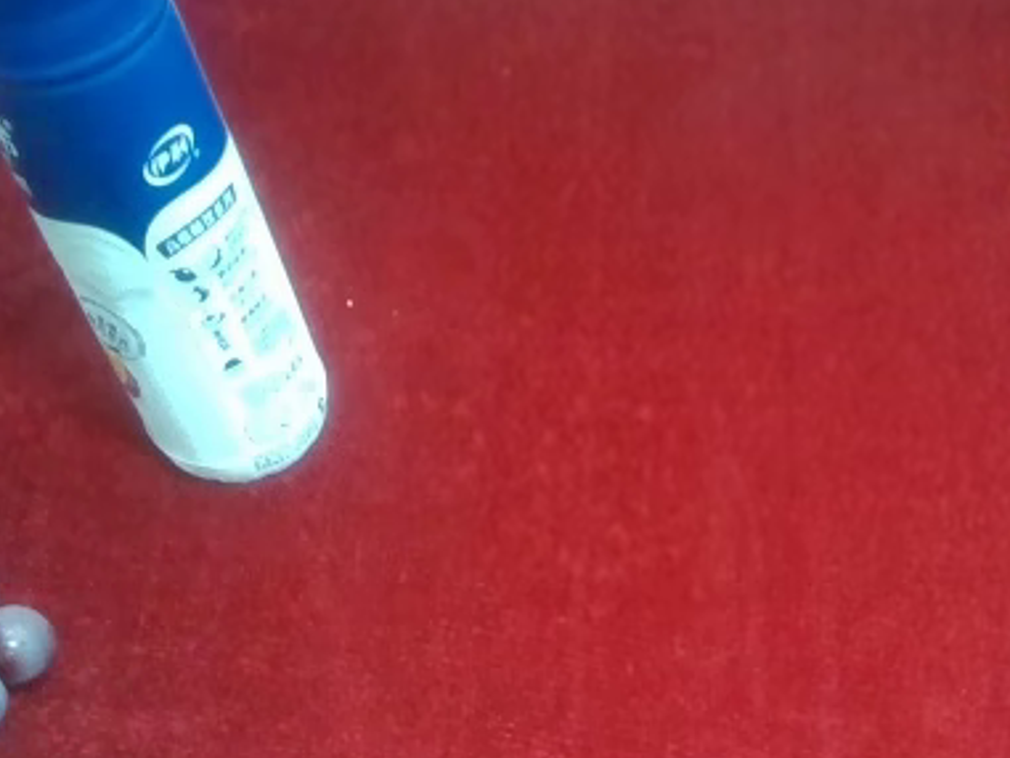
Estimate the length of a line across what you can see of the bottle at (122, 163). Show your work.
Actual size ≈ 4.9 cm
Edge pixels: (32, 212), (221, 111)
Size in the image = √((221 − 32)² + (212 − 111)²) = 214 px
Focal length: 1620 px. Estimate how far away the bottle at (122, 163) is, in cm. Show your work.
Distance from the camera = focal length × actual size ÷ size in the image = 1620 × 4.9 ÷ 214 = 37.1 cm
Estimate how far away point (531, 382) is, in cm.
46.9
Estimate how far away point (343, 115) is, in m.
0.532
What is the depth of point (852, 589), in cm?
42.7
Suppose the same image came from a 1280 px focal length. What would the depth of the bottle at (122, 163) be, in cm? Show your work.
Distance from the camera = focal length × actual size ÷ size in the image = 1280 × 4.9 ÷ 214 = 29.3 cm
